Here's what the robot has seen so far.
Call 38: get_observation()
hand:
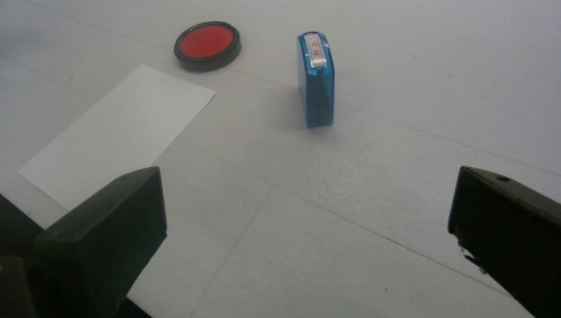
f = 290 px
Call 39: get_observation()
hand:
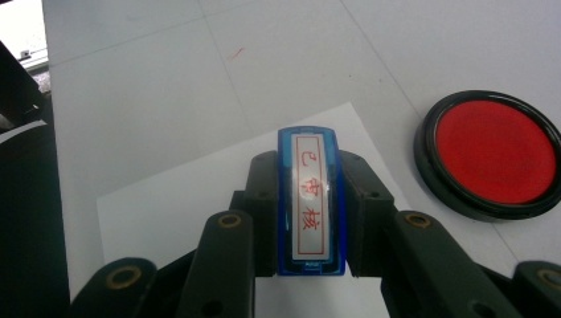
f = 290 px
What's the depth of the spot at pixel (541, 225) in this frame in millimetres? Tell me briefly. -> Somewhere near 138 mm.
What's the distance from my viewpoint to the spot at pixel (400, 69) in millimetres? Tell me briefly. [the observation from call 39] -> Somewhere near 175 mm.
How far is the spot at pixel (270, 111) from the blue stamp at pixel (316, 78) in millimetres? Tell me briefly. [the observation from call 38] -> roughly 64 mm
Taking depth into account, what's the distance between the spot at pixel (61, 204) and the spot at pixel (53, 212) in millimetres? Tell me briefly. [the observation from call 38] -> Around 7 mm, point to point.
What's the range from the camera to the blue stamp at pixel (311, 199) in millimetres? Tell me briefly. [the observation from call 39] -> About 78 mm from the camera.
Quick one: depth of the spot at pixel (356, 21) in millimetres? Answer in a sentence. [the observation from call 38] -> Its depth is about 307 mm.
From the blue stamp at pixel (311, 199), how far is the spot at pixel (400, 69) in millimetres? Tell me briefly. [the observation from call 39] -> ~134 mm
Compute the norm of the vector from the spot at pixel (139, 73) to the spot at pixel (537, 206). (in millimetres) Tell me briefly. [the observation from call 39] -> Approximately 225 mm.
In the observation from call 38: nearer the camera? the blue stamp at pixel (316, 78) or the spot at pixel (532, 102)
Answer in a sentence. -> I'd say the blue stamp at pixel (316, 78).
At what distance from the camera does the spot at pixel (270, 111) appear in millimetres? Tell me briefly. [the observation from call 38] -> Close to 248 mm.
